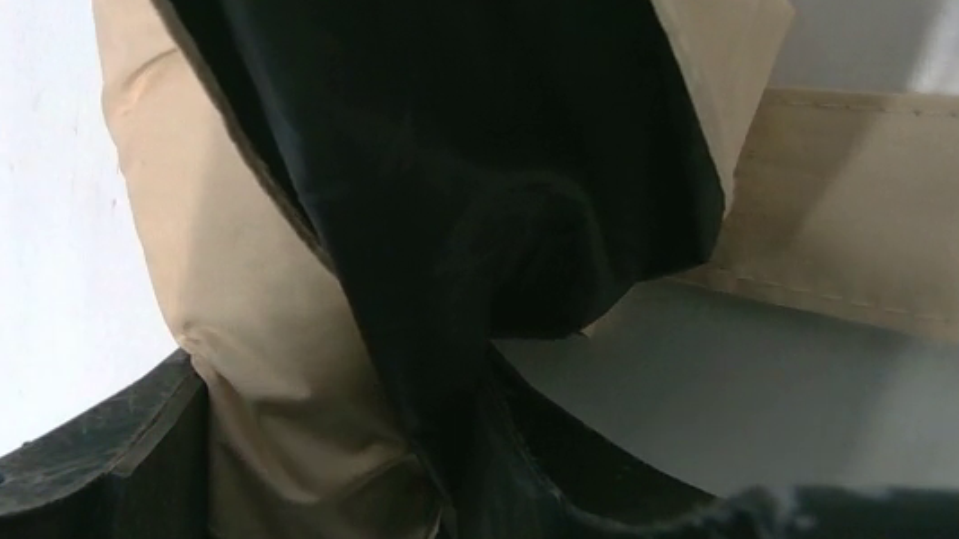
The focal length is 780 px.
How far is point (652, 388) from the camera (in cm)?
13.1
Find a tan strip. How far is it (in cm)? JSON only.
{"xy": [936, 230], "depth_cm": 10.2}
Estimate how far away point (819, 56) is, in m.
0.11
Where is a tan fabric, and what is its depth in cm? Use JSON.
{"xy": [299, 401], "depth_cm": 10.6}
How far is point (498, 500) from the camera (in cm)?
9.5
